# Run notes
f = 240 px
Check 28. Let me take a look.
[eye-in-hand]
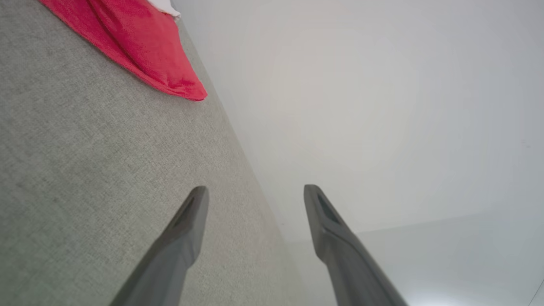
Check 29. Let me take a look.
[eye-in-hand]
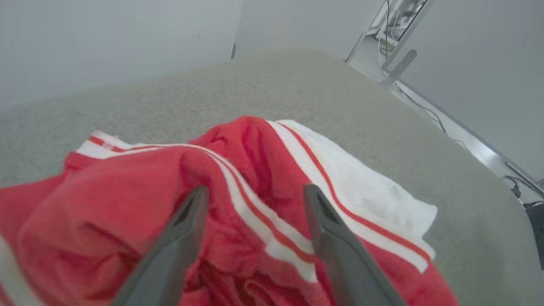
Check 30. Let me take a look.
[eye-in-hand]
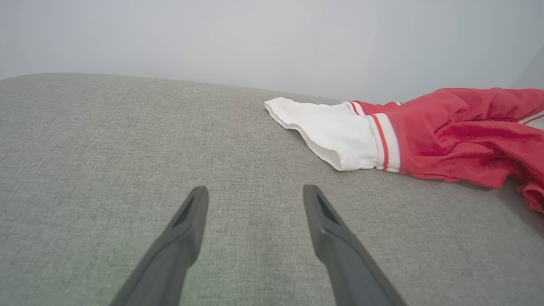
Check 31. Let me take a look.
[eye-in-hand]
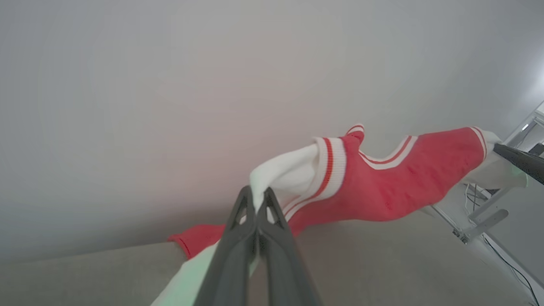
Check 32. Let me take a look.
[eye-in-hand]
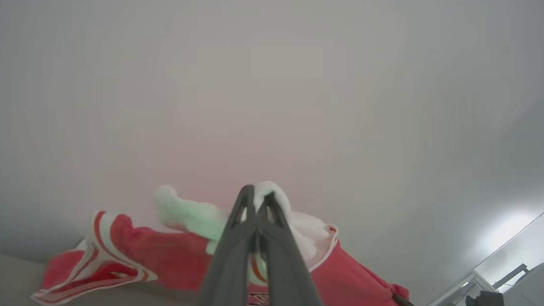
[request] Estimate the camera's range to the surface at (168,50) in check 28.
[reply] Approximately 20.2 centimeters.
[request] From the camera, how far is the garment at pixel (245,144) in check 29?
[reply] Approximately 15.3 centimeters.
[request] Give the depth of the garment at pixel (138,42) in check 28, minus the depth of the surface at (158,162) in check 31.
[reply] -15.3 centimeters.
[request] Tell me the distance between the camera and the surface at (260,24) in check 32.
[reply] Approximately 28.1 centimeters.
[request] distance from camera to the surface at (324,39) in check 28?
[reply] Approximately 47.2 centimeters.
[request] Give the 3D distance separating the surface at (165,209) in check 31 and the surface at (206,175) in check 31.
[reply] Approximately 9.4 centimeters.
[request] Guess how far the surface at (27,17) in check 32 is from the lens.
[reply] Approximately 21.1 centimeters.
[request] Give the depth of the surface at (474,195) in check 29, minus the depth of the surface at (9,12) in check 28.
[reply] 21.8 centimeters.
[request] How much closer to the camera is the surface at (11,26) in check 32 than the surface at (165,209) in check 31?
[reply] 18.1 centimeters.
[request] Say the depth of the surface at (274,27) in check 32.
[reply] Approximately 29.3 centimeters.
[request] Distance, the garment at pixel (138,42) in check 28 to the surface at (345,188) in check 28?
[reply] Approximately 63.8 centimeters.
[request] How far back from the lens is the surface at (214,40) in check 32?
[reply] Approximately 27.0 centimeters.
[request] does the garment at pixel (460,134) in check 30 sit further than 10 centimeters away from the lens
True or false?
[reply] True.
